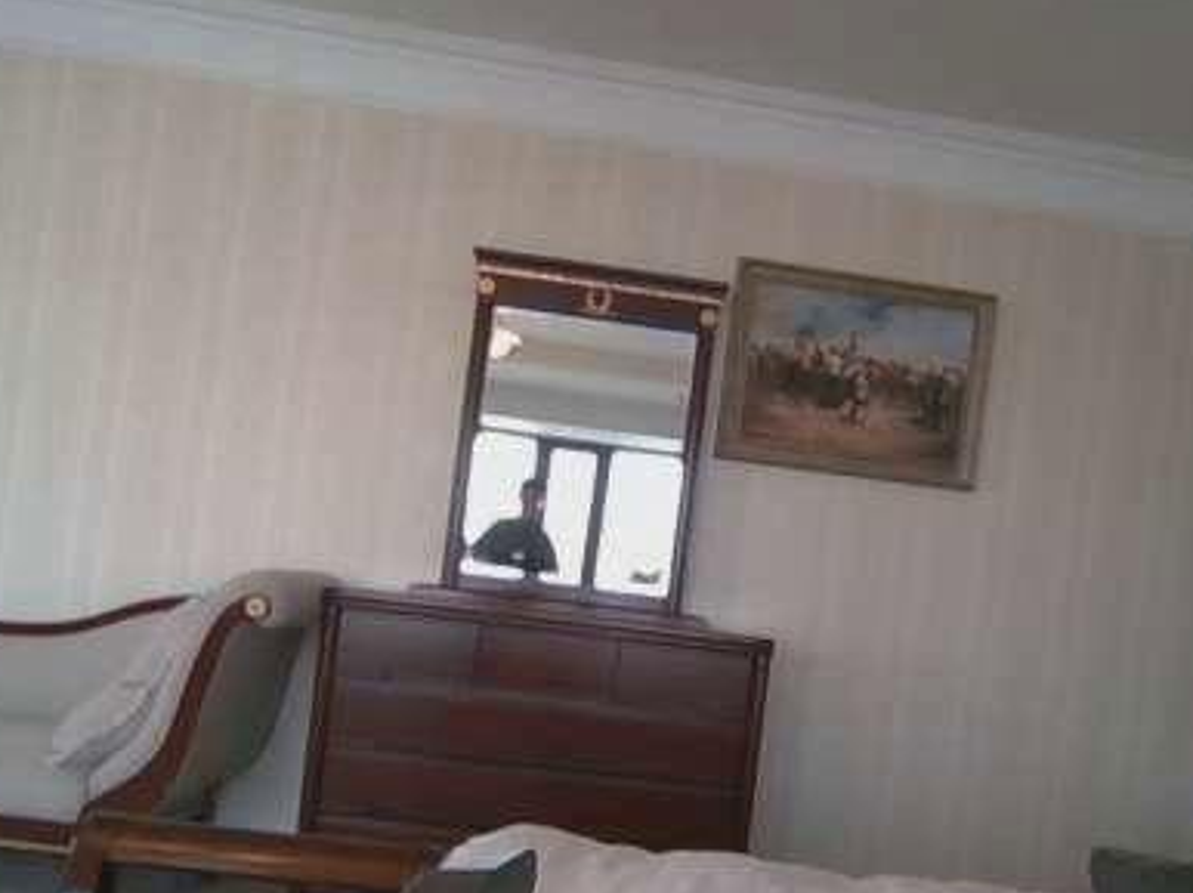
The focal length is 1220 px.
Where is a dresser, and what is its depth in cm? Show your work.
Pixel: (474, 715)
Edges: (313, 706), (755, 760)
Apparent size = √((755 − 313)² + (760 − 706)²) = 445 px
Actual size ≈ 113.3 cm
Distance from the camera = focal length × actual size ÷ apparent size = 1220 × 113.3 ÷ 445 = 310.6 cm
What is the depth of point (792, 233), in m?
3.69
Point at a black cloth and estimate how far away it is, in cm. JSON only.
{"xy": [514, 545], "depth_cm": 357.4}
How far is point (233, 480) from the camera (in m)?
3.50
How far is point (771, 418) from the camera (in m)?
3.68
